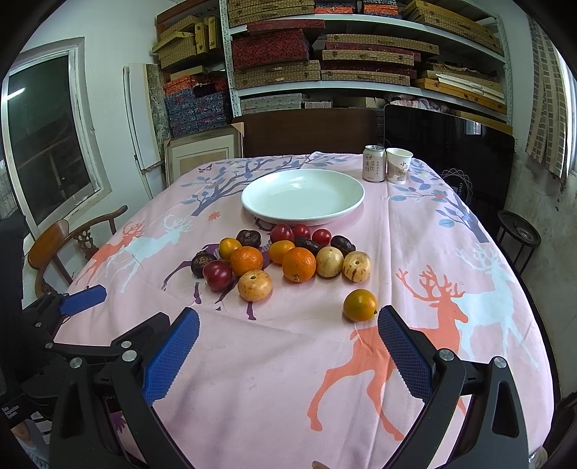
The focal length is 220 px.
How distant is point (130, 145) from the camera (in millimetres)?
1104

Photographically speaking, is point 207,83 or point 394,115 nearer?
point 394,115

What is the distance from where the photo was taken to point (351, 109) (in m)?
1.079

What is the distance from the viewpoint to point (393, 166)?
498 millimetres

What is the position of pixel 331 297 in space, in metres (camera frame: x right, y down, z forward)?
(0.053, 0.065, 0.272)

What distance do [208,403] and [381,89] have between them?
1477mm

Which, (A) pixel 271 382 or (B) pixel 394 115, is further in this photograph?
(B) pixel 394 115

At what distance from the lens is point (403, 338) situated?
0.080 meters

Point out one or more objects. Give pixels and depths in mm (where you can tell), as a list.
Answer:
- drink can [374,163]: 512 mm
- paper cup [399,165]: 487 mm
- empty white plate [303,197]: 485 mm
- wooden chair [49,245]

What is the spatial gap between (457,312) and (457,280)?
0.195 ft

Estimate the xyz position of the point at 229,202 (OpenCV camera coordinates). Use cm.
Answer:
(-14.3, -10.3, 50.4)

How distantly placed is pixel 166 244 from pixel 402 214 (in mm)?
474

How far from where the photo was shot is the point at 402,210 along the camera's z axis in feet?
1.354

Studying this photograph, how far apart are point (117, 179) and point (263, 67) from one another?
1.152m

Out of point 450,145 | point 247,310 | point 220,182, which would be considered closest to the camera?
point 247,310

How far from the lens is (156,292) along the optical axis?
29.6 centimetres

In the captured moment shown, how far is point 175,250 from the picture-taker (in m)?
0.383

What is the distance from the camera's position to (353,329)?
230 millimetres
